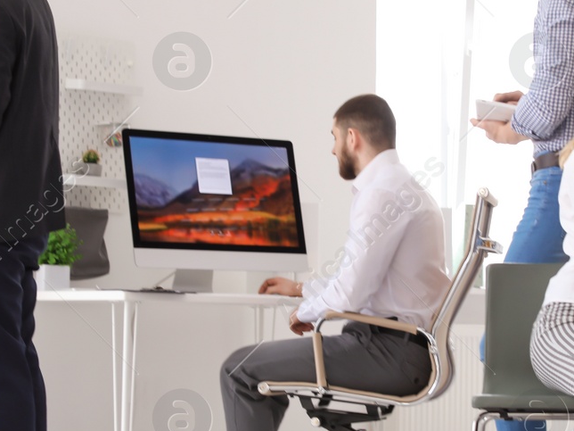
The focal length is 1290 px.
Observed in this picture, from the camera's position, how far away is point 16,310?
305 cm

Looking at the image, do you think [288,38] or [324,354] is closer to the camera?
[324,354]

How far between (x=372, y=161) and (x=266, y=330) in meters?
1.20

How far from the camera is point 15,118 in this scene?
121 inches

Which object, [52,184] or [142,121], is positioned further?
[142,121]

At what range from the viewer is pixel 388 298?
361 centimetres

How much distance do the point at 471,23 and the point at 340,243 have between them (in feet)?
4.20

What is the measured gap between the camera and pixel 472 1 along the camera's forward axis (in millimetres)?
5587

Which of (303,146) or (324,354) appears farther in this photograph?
(303,146)

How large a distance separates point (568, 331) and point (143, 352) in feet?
6.55

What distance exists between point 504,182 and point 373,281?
2272mm

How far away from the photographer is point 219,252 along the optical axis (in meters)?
3.94

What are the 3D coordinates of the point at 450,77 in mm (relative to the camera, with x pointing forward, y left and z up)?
(5505, -699, 590)

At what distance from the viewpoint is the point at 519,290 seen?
309 centimetres

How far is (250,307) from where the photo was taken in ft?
15.2

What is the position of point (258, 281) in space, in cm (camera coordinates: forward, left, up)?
(449, 10, -23)

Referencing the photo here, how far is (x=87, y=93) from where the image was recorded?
432 cm

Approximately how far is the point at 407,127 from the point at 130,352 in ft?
6.90

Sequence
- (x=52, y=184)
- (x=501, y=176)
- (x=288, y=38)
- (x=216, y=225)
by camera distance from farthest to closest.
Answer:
1. (x=501, y=176)
2. (x=288, y=38)
3. (x=216, y=225)
4. (x=52, y=184)

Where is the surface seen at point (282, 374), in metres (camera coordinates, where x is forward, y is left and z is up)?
(3.52, 0.01, -0.43)

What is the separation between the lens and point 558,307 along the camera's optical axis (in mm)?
2739

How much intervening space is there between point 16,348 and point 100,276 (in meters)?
1.20

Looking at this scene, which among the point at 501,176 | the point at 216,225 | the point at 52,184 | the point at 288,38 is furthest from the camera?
the point at 501,176
